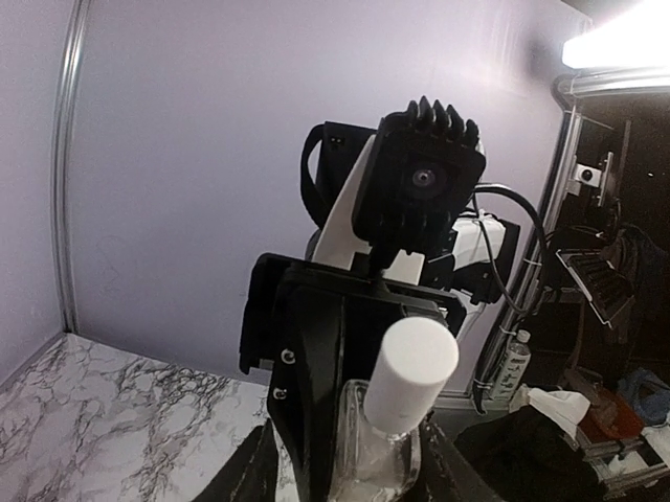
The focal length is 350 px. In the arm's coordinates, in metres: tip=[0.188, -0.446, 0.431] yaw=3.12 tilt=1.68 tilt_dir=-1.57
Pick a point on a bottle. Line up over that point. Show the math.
Bottle: at (382, 412)
Going straight down, the gripper lands at: (345, 441)
Error right in the picture ≈ 0.004 m
Error up in the picture ≈ -0.010 m (measured in the arm's xy plane; from this camera angle, the point appears above the landing spot)
Picture right, in the arm's axes = (cos(yaw), sin(yaw)) = (cos(3.12), sin(3.12)) = (-1.000, 0.022)
Picture up, in the arm's axes = (-sin(yaw), cos(yaw)) = (-0.022, -1.000)
Move = error right · picture right + error up · picture up = 0.004 · (-1.000, 0.022) + (-0.010) · (-0.022, -1.000) = (-0.004, 0.010) m
Target = tip + move = (0.188, -0.446) + (-0.004, 0.010) = (0.184, -0.436) m
Length of the move = √((-0.004)² + 0.010²) = 0.011 m
Lined up before the move (within 0.02 m)? 0.011 < 0.02, so yes
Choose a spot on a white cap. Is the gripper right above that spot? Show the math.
White cap: at (417, 360)
Going straight down, the gripper lands at: (345, 441)
Error right in the picture ≈ 0.006 m
Error up in the picture ≈ -0.013 m (measured in the arm's xy plane; from this camera angle, the point appears above the landing spot)
Picture right, in the arm's axes = (cos(yaw), sin(yaw)) = (cos(3.12), sin(3.12)) = (-1.000, 0.022)
Picture up, in the arm's axes = (-sin(yaw), cos(yaw)) = (-0.022, -1.000)
Move = error right · picture right + error up · picture up = 0.006 · (-1.000, 0.022) + (-0.013) · (-0.022, -1.000) = (-0.006, 0.013) m
Target = tip + move = (0.188, -0.446) + (-0.006, 0.013) = (0.182, -0.433) m
Length of the move = √((-0.006)² + 0.013²) = 0.014 m
Lined up (within 0.02 m)? 0.014 < 0.02, so yes
